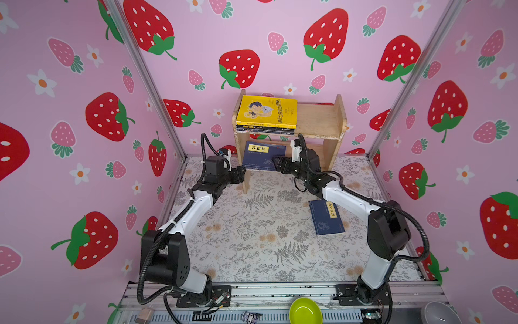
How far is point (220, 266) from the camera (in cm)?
82.7
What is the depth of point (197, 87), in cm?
94.8
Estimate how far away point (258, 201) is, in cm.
103.4
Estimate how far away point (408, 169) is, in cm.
94.3
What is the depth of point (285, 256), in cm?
85.6
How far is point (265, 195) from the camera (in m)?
1.055
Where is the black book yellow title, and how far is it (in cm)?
(267, 130), 70.8 cm
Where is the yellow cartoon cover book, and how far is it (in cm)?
(261, 111), 72.2 cm
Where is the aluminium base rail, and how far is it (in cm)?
(338, 303), 74.0 cm
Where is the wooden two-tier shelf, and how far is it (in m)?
(324, 121), 0.752 m
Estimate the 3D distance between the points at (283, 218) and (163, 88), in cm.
85.6
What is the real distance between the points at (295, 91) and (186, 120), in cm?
59.9
